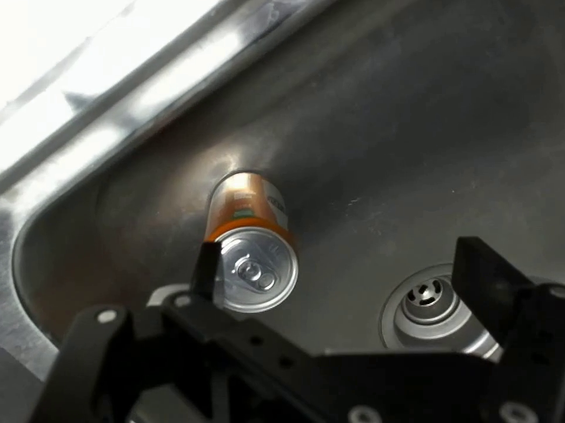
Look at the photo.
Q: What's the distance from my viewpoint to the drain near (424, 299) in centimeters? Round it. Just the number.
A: 41
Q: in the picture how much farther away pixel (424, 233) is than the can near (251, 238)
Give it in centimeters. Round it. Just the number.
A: 13
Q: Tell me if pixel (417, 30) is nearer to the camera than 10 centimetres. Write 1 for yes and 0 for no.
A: 0
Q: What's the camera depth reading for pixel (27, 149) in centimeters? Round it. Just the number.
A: 18
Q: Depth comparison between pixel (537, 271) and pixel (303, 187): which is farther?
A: pixel (537, 271)
